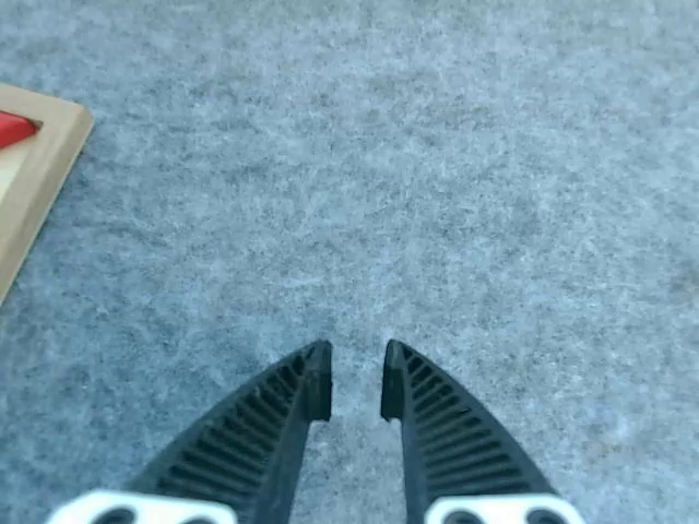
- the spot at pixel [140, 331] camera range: 16 cm
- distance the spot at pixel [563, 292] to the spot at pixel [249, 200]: 11 cm
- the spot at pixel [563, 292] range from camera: 17 cm
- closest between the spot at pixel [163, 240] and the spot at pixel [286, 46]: the spot at pixel [163, 240]
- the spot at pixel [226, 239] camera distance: 17 cm
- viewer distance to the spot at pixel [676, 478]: 15 cm
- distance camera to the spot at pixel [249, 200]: 17 cm
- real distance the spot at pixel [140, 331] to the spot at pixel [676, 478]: 17 cm
